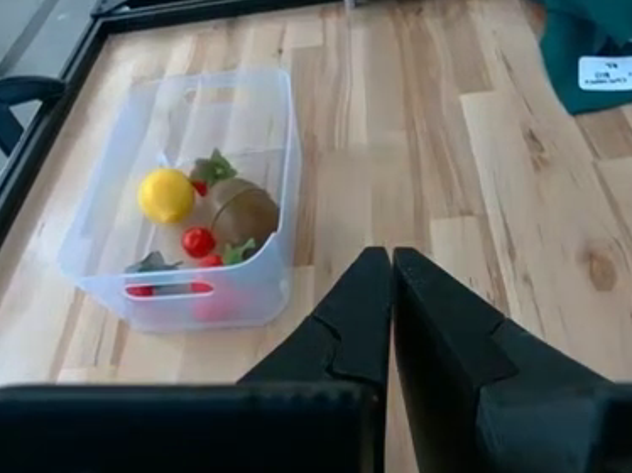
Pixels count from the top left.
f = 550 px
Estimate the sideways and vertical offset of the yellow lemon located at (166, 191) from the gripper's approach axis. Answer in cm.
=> Left 15.1 cm; down 9.5 cm
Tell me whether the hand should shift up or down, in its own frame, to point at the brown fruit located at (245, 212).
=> Down
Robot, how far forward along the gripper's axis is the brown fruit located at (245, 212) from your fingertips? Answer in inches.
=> 10.7 in
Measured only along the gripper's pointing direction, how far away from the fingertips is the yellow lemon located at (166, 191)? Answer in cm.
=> 29.4 cm
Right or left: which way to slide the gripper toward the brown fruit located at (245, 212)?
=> Left
